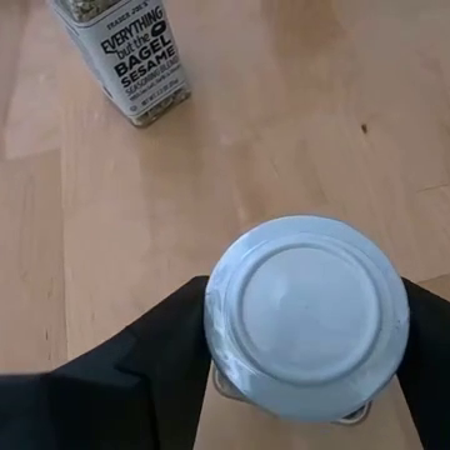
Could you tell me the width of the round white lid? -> I'd say 4.3 centimeters.
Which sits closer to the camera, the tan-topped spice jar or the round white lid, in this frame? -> Closer: the round white lid
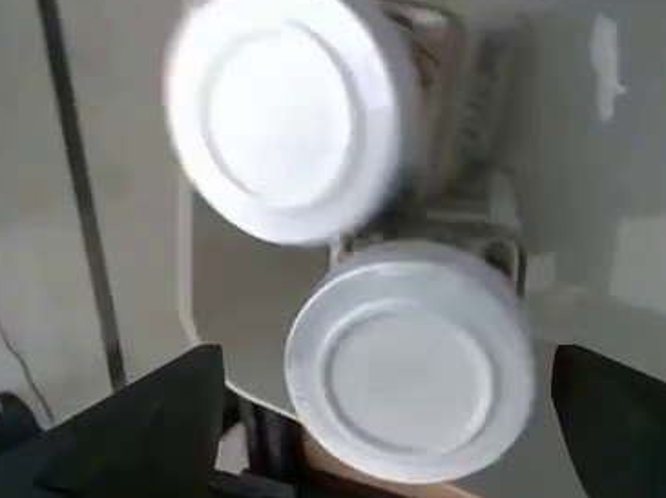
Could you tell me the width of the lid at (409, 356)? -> I'd say 3.9 centimeters.
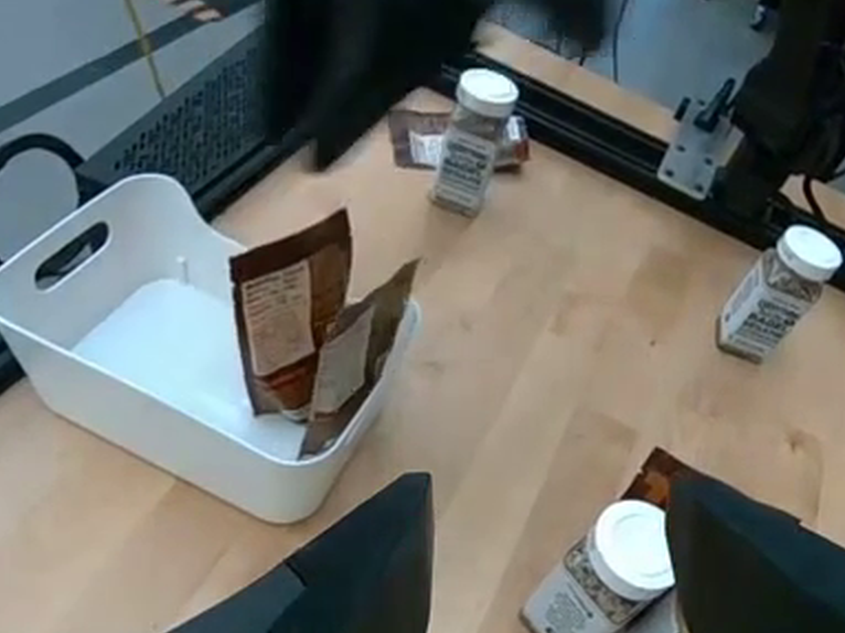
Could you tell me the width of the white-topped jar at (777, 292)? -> I'd say 5.1 centimeters.
